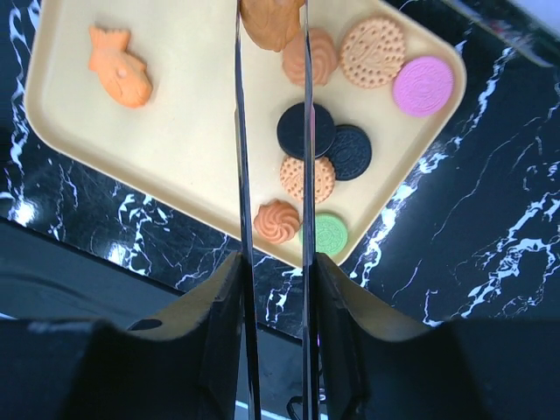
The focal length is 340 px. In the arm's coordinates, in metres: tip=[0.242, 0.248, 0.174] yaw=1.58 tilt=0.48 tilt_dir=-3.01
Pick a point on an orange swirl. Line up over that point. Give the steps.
Orange swirl: pixel (276, 220)
Going straight down, the gripper lands at: (292, 170)
Offset right in the picture: about -0.014 m
Offset up in the picture: about -0.048 m
Picture right, in the arm's axes = (cos(yaw), sin(yaw)) = (cos(1.58), sin(1.58)) = (-0.009, 1.000)
Picture up, in the arm's axes = (-sin(yaw), cos(yaw)) = (-1.000, -0.009)
Move = offset right * picture right + offset up * picture up = -0.014 * (-0.009, 1.000) + (-0.048) * (-1.000, -0.009) = (0.048, -0.014) m
New position = tip + move = (0.242, 0.248) + (0.048, -0.014) = (0.290, 0.234) m
Distance to move = sqrt(0.048^2 + (-0.014)^2) = 0.050 m
Lined up to begin with (within 0.02 m)? 0.050 >= 0.02, so no
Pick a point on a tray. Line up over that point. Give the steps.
Tray: pixel (170, 148)
Going straight down, the gripper lands at: (292, 170)
Offset right in the picture: about -0.107 m
Offset up in the picture: about 0.015 m
Picture right, in the arm's axes = (cos(yaw), sin(yaw)) = (cos(1.58), sin(1.58)) = (-0.009, 1.000)
Picture up, in the arm's axes = (-sin(yaw), cos(yaw)) = (-1.000, -0.009)
Move = offset right * picture right + offset up * picture up = -0.107 * (-0.009, 1.000) + 0.015 * (-1.000, -0.009) = (-0.014, -0.107) m
New position = tip + move = (0.242, 0.248) + (-0.014, -0.107) = (0.228, 0.141) m
Distance to move = sqrt((-0.014)^2 + (-0.107)^2) = 0.108 m
Lined up to begin with (within 0.02 m)? 0.108 >= 0.02, so no
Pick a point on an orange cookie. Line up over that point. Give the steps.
Orange cookie: pixel (372, 50)
Going straight down, the gripper lands at: (292, 170)
Offset right in the picture: about 0.058 m
Offset up in the picture: about 0.089 m
Picture right, in the arm's axes = (cos(yaw), sin(yaw)) = (cos(1.58), sin(1.58)) = (-0.009, 1.000)
Picture up, in the arm's axes = (-sin(yaw), cos(yaw)) = (-1.000, -0.009)
Move = offset right * picture right + offset up * picture up = 0.058 * (-0.009, 1.000) + 0.089 * (-1.000, -0.009) = (-0.090, 0.057) m
New position = tip + move = (0.242, 0.248) + (-0.090, 0.057) = (0.152, 0.305) m
Distance to move = sqrt((-0.090)^2 + 0.057^2) = 0.107 m
Lined up to begin with (within 0.02 m)? 0.107 >= 0.02, so no
